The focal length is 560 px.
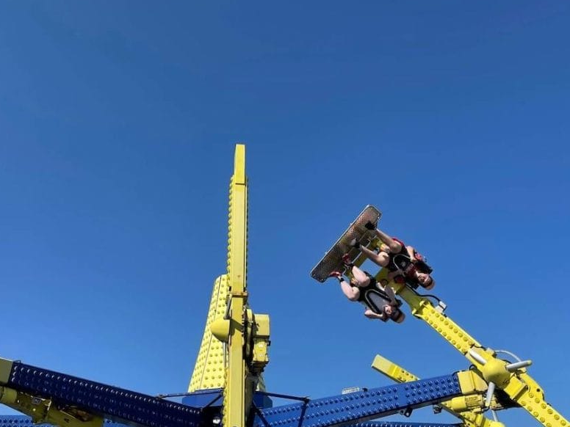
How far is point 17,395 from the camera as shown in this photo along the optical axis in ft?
50.9

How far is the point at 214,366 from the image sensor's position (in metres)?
22.5

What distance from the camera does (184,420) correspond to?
19.1 m

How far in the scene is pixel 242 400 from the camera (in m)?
14.7

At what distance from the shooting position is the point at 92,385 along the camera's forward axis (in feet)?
54.9

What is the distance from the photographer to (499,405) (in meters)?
17.9

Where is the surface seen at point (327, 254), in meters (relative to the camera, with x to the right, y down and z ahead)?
(1.56, 1.53, 20.68)

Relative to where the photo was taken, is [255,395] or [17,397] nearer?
[17,397]

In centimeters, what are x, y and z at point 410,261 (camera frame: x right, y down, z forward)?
(440, 170, 2001)

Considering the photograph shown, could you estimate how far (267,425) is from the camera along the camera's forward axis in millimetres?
19072

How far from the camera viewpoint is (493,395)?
57.9ft

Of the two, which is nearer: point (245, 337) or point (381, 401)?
point (245, 337)

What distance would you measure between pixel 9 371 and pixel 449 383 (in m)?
13.2

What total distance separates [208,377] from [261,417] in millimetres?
3632

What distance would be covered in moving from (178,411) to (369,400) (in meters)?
6.43

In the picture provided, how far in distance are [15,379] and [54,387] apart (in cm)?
117

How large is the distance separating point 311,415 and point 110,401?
6.49 meters

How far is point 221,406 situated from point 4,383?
25.6ft

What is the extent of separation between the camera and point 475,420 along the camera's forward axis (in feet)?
76.8

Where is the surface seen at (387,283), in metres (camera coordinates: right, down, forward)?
(3.62, 2.50, 20.19)

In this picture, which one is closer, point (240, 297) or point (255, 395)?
point (240, 297)
